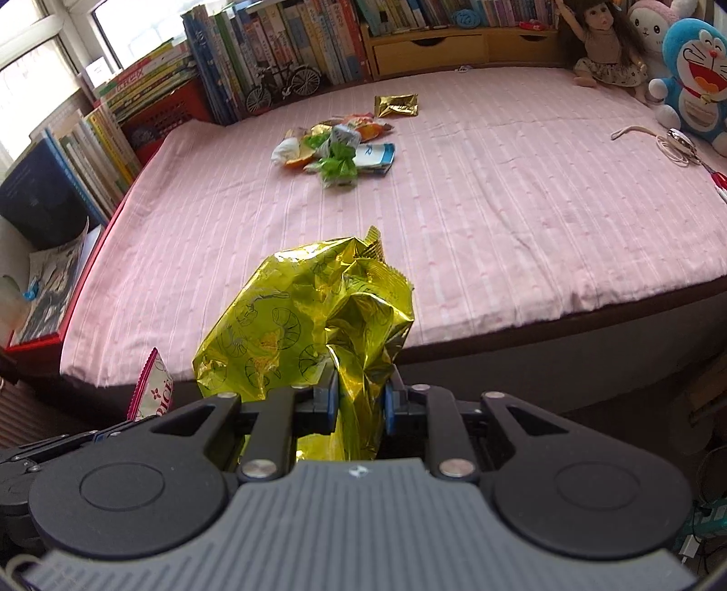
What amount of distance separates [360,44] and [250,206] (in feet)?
1.411

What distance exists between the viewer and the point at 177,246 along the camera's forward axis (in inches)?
16.59

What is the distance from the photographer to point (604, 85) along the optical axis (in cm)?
46.0

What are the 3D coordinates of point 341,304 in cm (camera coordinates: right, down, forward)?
(-0.7, 0.5, 13.3)

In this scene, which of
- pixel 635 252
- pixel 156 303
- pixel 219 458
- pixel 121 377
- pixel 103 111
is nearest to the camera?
pixel 219 458

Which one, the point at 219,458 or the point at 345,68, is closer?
the point at 219,458

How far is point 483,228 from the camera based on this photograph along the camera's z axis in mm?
319

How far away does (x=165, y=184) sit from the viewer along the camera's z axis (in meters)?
0.536

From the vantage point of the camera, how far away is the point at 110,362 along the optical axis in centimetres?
33.3

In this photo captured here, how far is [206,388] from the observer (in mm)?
159

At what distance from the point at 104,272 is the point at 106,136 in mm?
381

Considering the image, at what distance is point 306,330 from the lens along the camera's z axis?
156 mm

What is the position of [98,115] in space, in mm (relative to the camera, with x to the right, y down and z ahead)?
(-564, -379, 489)

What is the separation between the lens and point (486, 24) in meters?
0.510

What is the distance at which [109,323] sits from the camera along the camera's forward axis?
1.209 ft

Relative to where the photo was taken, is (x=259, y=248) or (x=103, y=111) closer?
(x=259, y=248)

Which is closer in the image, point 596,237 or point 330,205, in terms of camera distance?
point 596,237

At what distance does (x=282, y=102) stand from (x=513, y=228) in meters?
0.583

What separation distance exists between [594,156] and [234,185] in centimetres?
52.0

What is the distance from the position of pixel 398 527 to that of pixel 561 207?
1.185 feet

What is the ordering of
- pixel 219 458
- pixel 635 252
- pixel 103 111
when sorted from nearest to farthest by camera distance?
pixel 219 458
pixel 635 252
pixel 103 111

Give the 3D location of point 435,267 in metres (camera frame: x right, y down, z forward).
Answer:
(0.069, -0.021, 0.306)

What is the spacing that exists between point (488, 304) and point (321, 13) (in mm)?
648
